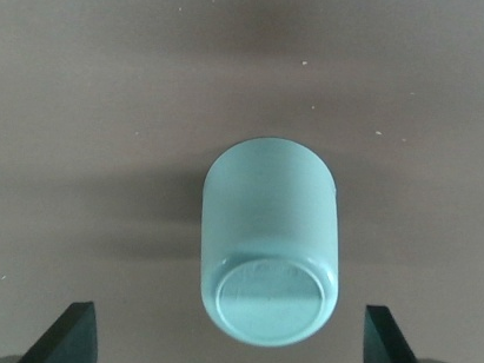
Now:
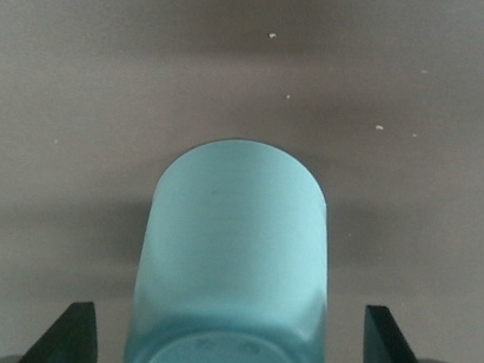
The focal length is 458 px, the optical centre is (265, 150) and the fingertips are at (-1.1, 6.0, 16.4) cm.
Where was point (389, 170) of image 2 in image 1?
[384, 165]
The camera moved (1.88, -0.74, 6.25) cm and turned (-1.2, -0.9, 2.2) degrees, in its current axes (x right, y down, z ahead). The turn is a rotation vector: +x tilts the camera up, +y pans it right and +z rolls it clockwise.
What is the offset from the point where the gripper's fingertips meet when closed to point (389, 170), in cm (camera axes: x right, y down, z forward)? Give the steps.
Match in image 1: (384, 165)
Lens distortion: small
Corrected for the turn = (384, 165) rotated by (1.2, 0.9, -2.2) degrees = (392, 151)
Disparity in y = 151 − 170 = -19 px
Pixels from centre = 151 − 150 = 1 px
Depth = (focal length × move down − pixels from centre × move ahead) / disparity = (458 × (-0.74) − 1 × 6.25) / (-19) = (-338.92 − 6.25) / (-19) = -345.17 / (-19) = 18.2 cm
Right of the camera = (x − centre x) × depth / focal length = (389 − 265) × 18.2 / 458 = 4.9 cm
Down from the camera = (y − centre y) × depth / focal length = (170 − 150) × 18.2 / 458 = 0.8 cm
Offset = (right, down, depth) − fingertips = (4.9, 0.8, 18.2) − (-1.1, 6.0, 16.4) = (6.0, -5.2, 1.8) cm
Between the fingers? no
